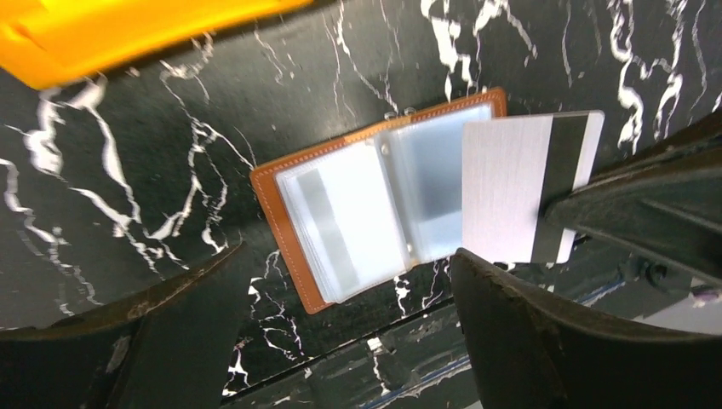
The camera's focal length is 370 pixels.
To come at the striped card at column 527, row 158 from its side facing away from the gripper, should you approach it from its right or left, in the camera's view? right
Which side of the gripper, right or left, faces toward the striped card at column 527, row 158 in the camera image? right
